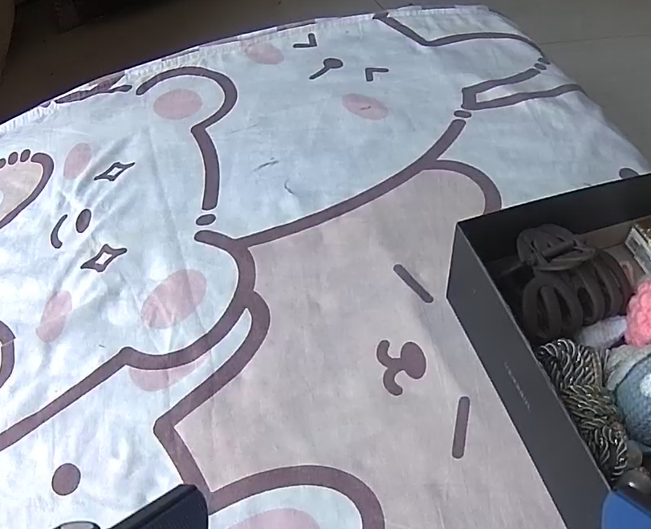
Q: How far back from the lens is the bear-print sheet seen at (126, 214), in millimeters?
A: Approx. 461 millimeters.
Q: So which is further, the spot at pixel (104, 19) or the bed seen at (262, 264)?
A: The spot at pixel (104, 19).
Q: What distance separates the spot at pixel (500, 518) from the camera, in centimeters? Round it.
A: Approx. 29 centimeters.
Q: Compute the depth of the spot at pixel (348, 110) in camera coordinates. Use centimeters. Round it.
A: Approx. 51 centimeters.
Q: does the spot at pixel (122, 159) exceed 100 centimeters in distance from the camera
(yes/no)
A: No.
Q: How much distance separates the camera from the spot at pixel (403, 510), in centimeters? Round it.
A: Approx. 30 centimeters.
